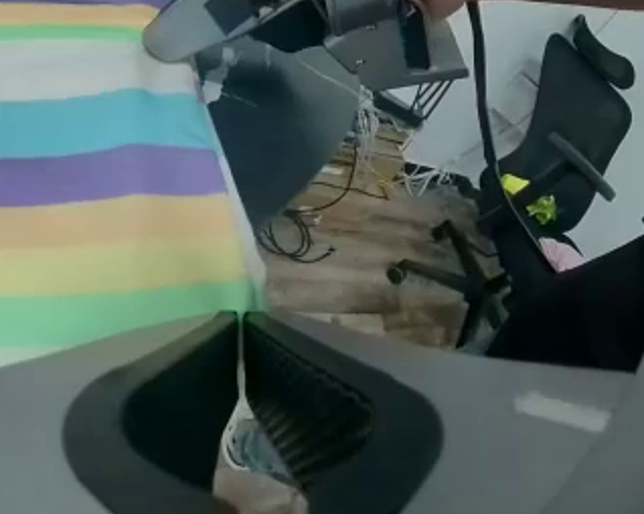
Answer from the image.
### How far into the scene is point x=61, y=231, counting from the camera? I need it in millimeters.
~95 mm

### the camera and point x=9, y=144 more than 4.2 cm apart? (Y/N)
Y

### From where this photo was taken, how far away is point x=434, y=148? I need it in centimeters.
~137.2 cm

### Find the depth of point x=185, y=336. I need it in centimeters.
~9.0 cm

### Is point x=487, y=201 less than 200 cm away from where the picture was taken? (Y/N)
Y

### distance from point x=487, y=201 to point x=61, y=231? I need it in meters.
~1.146 m

